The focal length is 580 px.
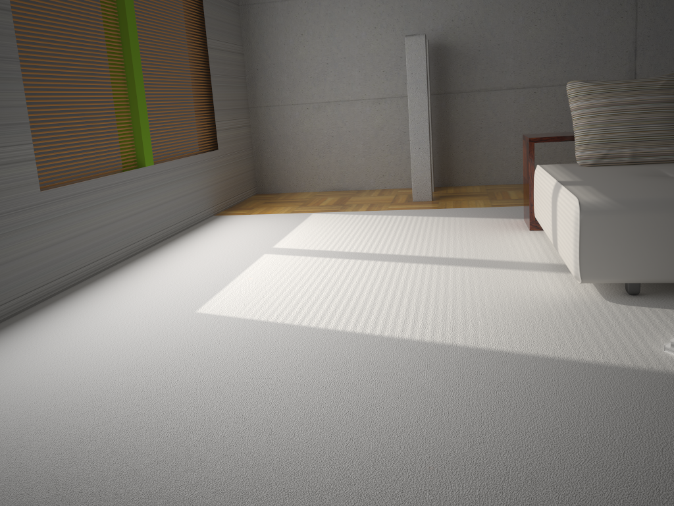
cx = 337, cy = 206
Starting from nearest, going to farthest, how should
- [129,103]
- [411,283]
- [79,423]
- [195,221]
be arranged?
[79,423]
[411,283]
[129,103]
[195,221]

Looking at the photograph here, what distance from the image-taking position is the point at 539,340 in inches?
99.6

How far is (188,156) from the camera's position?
6.08 metres

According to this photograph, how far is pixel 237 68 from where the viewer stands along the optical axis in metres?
6.93

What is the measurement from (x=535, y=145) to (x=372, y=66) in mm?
2093

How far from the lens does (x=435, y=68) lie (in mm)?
6726

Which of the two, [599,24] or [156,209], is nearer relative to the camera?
[156,209]

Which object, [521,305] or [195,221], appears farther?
[195,221]

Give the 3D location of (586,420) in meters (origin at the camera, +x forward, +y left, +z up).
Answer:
(1.91, -0.82, -0.70)

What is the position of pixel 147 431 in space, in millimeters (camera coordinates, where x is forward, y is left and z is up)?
(2023, 660, -783)

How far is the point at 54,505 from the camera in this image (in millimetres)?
1669

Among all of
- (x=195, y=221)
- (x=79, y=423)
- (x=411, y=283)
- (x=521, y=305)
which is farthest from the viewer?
(x=195, y=221)

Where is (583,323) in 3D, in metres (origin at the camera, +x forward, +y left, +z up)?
(2.69, -1.14, -0.54)

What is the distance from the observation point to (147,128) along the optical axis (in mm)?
4849

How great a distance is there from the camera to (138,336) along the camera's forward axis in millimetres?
2909

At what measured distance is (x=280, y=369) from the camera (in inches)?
95.8

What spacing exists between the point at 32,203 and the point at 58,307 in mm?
645

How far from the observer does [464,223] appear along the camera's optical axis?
16.2ft

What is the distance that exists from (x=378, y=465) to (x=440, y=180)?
5433 millimetres

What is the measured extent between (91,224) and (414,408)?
9.51ft

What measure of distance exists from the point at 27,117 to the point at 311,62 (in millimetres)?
4004

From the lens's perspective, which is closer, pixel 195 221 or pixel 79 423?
pixel 79 423

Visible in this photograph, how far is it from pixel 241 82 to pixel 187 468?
5747mm
